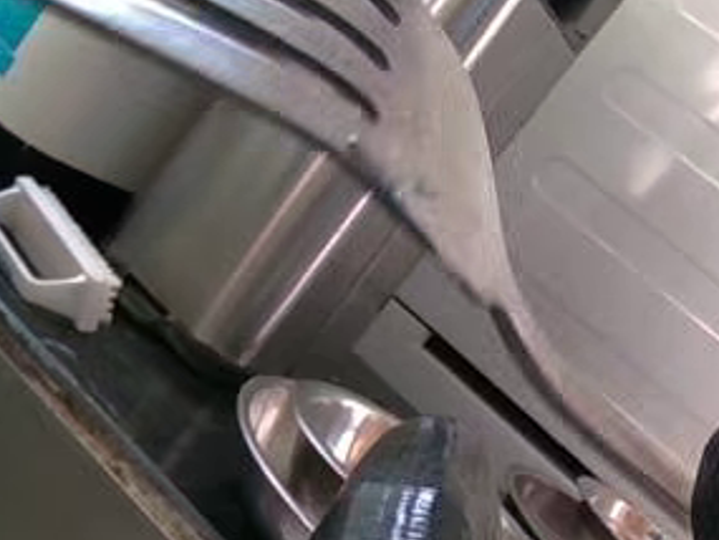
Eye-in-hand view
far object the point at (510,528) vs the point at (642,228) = point at (642,228)
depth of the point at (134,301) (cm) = 49.4
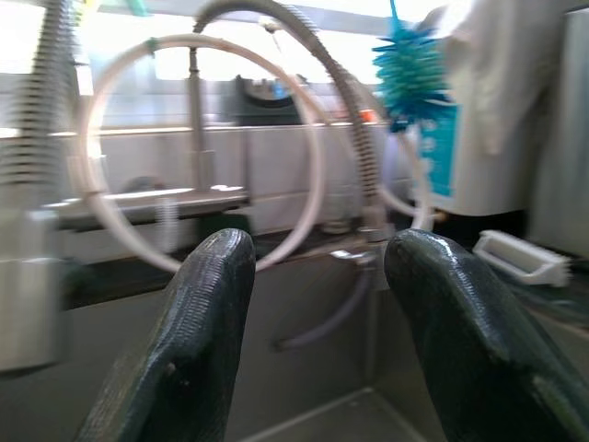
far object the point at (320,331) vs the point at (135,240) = point at (320,331)
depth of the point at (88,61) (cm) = 30.1
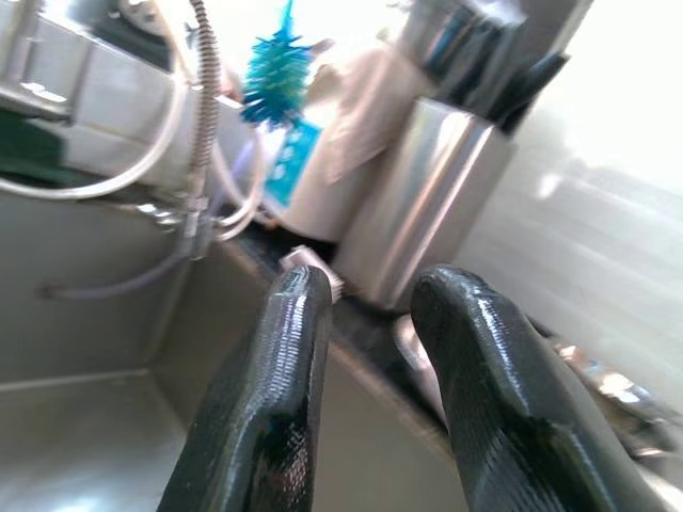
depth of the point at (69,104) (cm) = 38.0
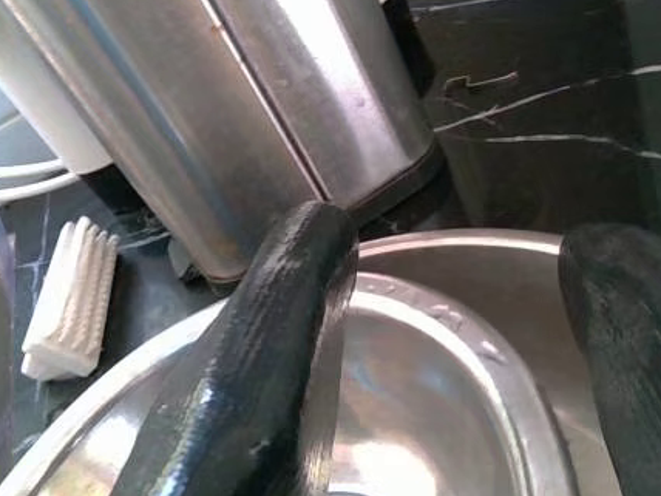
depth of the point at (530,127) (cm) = 23.1
